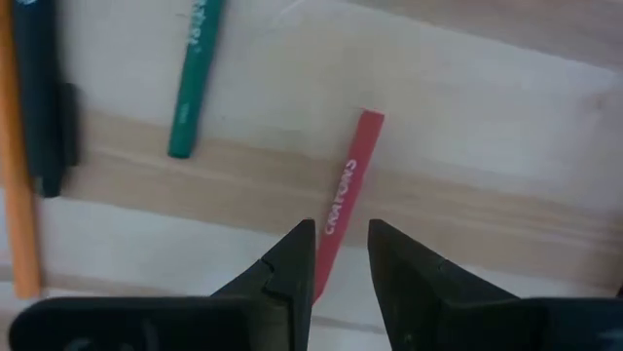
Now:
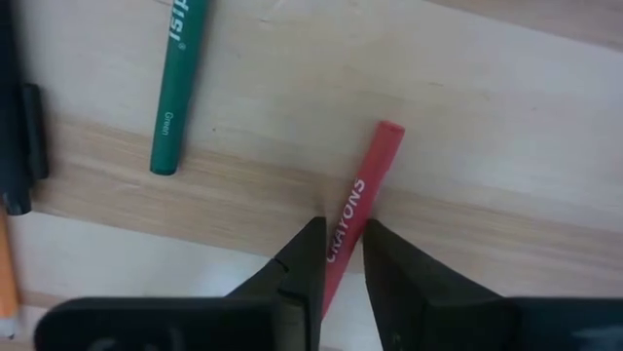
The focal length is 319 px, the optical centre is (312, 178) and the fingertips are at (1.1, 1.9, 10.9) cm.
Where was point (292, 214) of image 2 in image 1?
[292, 193]
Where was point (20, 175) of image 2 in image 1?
[56, 164]
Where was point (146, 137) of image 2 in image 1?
[165, 128]
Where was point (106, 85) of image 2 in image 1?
[132, 84]
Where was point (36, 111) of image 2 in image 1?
[71, 108]
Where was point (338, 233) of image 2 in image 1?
[335, 207]
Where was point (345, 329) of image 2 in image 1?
[344, 299]
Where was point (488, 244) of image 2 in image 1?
[465, 217]
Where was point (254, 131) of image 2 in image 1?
[256, 120]
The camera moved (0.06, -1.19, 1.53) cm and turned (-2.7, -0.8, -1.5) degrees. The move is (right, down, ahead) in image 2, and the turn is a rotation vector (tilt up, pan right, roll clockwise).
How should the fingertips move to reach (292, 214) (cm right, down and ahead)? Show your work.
Match in image 1: (292, 193)
Lens distortion: small
With the camera's turn undone = (292, 193) rotated by (2.7, 0.8, 1.5) degrees = (296, 177)
Parallax in y = 177 − 214 = -37 px
Pixels from centre = 177 − 178 = -1 px
Depth = (focal length × move down − pixels from centre × move ahead) ÷ parallax = (319 × (-1.19) − (-1) × 1.53) ÷ (-37) = (-379.61 − (-1.53)) ÷ (-37) = -378.08 ÷ (-37) = 10.2 cm
Right of the camera = (x − centre x) × depth ÷ focal length = (292 − 312) × 10.2 ÷ 319 = -0.6 cm
Down from the camera = (y − centre y) × depth ÷ focal length = (214 − 178) × 10.2 ÷ 319 = 1.2 cm
From the fingertips = (right, down, depth) − fingertips = (-0.6, 1.2, 10.2) − (1.1, 1.9, 10.9) = (-1.7, -0.7, -0.7) cm
Would closing now pinch that exact spot? yes
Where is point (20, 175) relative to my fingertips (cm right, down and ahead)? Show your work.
Match in image 1: (56, 164)
Lens distortion: small
With the camera's turn undone = (56, 164) rotated by (2.7, 0.8, 1.5) degrees = (63, 143)
Parallax in x = 63 − 20 = 43 px
Pixels from centre = 63 − 312 = -249 px
Depth = (focal length × move right − pixels from centre × move ahead) ÷ parallax = (319 × 0.06 − (-249) × 1.53) ÷ 43 = (19.14 − (-380.97)) ÷ 43 = 400.11 ÷ 43 = 9.3 cm
Right of the camera = (x − centre x) × depth ÷ focal length = (20 − 312) × 9.3 ÷ 319 = -8.5 cm
Down from the camera = (y − centre y) × depth ÷ focal length = (175 − 178) × 9.3 ÷ 319 = -0.1 cm
From the fingertips = (right, down, depth) − fingertips = (-8.5, -0.1, 9.3) − (1.1, 1.9, 10.9) = (-9.6, -2.0, -1.6) cm
Would closing now pinch that exact spot? no
